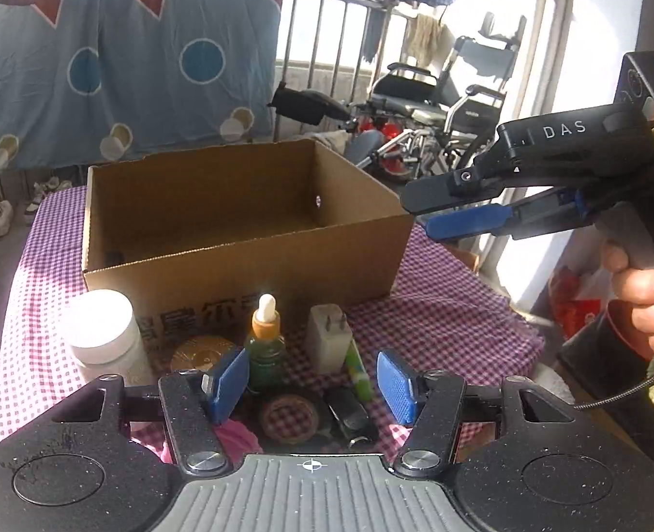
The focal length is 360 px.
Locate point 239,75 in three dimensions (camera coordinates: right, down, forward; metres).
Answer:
(-0.374, -0.828, 1.395)

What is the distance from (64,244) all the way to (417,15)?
198.8 centimetres

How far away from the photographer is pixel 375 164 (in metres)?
1.13

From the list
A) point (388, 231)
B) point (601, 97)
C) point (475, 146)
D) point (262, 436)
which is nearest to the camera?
point (262, 436)

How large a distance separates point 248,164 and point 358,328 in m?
0.23

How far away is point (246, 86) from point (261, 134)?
0.25m

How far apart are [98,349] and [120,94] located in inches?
56.31

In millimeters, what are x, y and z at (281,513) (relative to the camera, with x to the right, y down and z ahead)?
(-7, 40, 49)

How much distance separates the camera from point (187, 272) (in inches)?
8.89

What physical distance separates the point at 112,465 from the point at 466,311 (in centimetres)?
38.9

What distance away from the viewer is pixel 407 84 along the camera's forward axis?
146.8 cm

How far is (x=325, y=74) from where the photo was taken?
1639 millimetres

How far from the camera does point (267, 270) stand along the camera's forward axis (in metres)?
0.26

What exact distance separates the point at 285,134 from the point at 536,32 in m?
1.26

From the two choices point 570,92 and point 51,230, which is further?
point 570,92

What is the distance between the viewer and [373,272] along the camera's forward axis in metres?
0.34

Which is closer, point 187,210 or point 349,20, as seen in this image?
point 187,210

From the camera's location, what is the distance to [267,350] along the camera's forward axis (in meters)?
0.24

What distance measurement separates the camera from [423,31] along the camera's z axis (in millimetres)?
1657

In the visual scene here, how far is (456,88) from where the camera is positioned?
1462 millimetres

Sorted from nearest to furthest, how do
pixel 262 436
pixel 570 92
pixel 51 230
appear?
pixel 262 436
pixel 51 230
pixel 570 92

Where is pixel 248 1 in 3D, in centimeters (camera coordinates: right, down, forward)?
(-31.7, -110.8, 120.5)

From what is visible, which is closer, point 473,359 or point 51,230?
point 473,359
